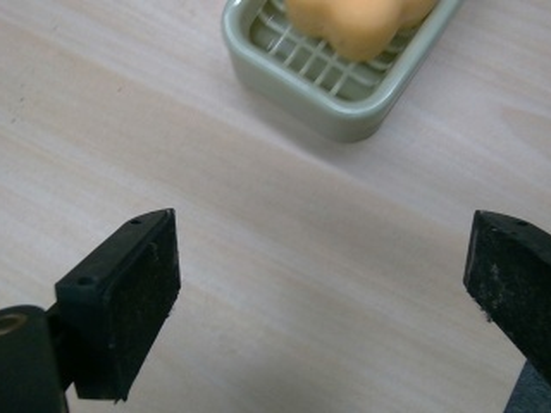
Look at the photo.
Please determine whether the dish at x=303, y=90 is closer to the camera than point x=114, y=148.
Yes.
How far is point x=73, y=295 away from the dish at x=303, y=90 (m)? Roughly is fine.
Somewhere around 0.12 metres.
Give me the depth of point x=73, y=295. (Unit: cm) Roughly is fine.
6 centimetres.
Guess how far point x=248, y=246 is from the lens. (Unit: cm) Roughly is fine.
Depth: 19 centimetres.
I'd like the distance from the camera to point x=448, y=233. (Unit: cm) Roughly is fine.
About 18 centimetres.
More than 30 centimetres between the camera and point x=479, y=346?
No.
